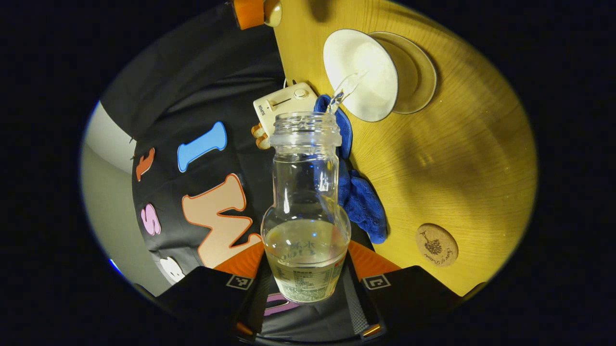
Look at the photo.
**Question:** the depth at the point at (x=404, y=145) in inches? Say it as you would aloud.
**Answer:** six inches

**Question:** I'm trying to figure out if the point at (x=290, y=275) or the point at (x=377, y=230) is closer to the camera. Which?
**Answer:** the point at (x=290, y=275)

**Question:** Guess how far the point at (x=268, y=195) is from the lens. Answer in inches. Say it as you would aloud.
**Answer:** nineteen inches

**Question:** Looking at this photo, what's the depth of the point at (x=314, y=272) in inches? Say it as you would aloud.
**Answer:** three inches

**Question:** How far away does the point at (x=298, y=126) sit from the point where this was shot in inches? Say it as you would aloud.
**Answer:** three inches

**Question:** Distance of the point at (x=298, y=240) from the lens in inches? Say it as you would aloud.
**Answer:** three inches

